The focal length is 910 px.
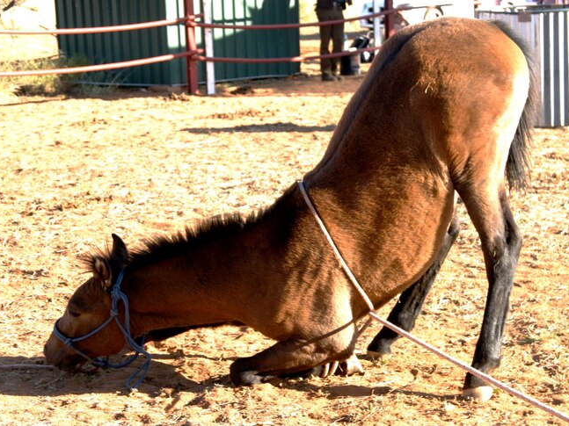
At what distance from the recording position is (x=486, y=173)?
425cm

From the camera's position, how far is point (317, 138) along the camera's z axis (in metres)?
10.1

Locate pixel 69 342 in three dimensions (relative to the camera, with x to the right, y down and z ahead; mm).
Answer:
(-1087, 655, 4585)

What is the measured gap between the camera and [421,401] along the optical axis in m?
4.34

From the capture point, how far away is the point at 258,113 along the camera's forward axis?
38.7ft

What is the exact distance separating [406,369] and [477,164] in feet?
4.01

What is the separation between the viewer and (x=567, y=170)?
8371mm

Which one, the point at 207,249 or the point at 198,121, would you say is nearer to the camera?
the point at 207,249

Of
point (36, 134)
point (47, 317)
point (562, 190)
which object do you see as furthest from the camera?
point (36, 134)

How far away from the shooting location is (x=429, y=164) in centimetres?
427

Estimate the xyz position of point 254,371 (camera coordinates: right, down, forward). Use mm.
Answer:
(-146, 776, 4428)

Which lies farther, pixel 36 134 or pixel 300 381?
pixel 36 134

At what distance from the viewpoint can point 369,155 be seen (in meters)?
4.32

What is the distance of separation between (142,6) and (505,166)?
34.1 feet

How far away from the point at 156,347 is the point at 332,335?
1284mm

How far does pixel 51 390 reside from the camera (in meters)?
4.60

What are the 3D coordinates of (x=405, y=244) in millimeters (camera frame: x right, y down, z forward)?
(577, 150, 4326)

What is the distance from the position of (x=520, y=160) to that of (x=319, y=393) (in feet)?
5.26

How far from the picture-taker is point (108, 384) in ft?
15.4

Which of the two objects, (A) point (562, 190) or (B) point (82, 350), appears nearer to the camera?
(B) point (82, 350)

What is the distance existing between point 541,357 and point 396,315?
30.9 inches

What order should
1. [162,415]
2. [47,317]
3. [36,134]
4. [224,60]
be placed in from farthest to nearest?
1. [224,60]
2. [36,134]
3. [47,317]
4. [162,415]

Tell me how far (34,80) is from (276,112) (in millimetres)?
4064
